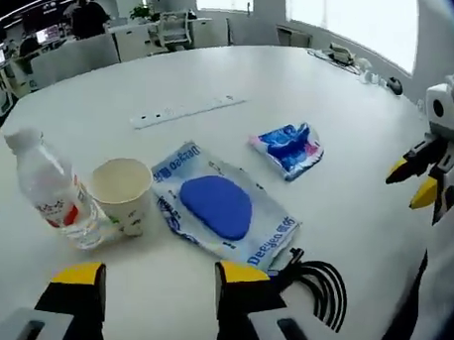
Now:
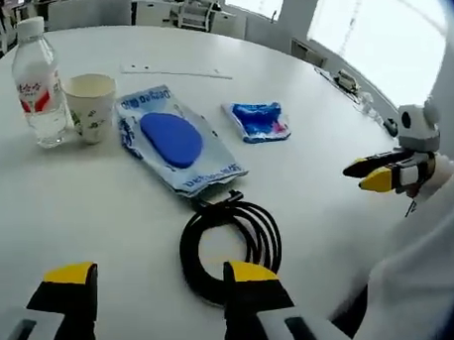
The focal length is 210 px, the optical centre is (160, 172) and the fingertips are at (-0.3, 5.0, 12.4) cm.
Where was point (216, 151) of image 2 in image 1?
[265, 205]
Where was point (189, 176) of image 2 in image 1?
[250, 250]
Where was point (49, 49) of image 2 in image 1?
[56, 159]
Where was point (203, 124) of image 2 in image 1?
[244, 177]
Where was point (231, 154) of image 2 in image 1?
[281, 205]
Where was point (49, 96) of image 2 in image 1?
[77, 209]
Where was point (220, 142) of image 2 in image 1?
[267, 194]
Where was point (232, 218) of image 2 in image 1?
[300, 277]
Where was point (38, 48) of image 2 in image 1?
[42, 156]
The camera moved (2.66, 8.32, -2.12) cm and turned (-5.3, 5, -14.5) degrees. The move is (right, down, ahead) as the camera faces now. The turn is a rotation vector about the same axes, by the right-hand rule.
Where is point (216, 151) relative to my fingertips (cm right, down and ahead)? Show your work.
In image 1: (265, 205)
Lens distortion: too large to triangulate
Estimated depth: about 28.9 cm
Right of the camera: about 7.9 cm
Down from the camera: about -3.0 cm
Offset = (right, down, depth) - fingertips = (7.9, -3.0, 28.9) - (-0.3, 5.0, 12.4) = (8.2, -8.0, 16.5) cm
Would closing now pinch that exact spot? no
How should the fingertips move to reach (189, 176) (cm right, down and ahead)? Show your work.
In image 1: (250, 250)
Lens distortion: too large to triangulate
Estimated depth: about 25.2 cm
Right of the camera = (x - centre x) * depth / focal length = (189 - 160) * 25.2 / 210 = 3.5 cm
Down from the camera = (y - centre y) * depth / focal length = (176 - 172) * 25.2 / 210 = 0.5 cm
Offset = (right, down, depth) - fingertips = (3.5, 0.5, 25.2) - (-0.3, 5.0, 12.4) = (3.8, -4.5, 12.8) cm
Would closing now pinch that exact spot? no
